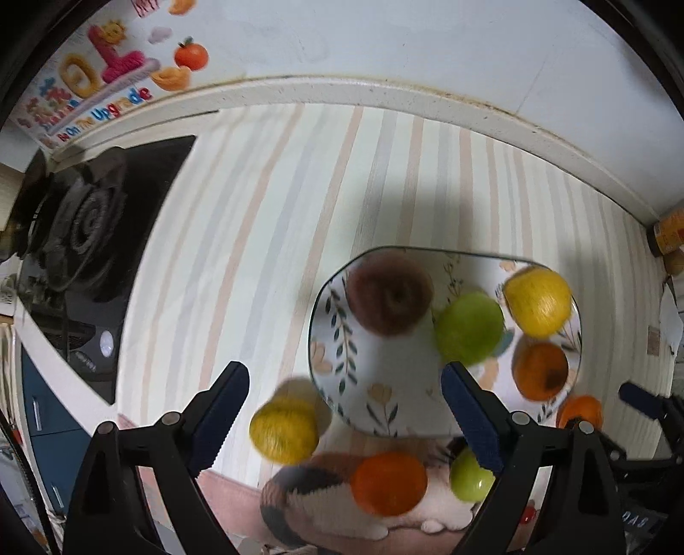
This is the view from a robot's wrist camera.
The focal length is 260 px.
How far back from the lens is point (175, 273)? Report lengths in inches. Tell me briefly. Approximately 10.0 inches.
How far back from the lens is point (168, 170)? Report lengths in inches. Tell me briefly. Approximately 11.3 inches.
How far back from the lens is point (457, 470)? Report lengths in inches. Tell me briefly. Approximately 6.7 inches.
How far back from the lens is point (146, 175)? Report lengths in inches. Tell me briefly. Approximately 11.4 inches.
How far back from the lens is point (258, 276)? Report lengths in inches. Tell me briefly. Approximately 9.8 inches.
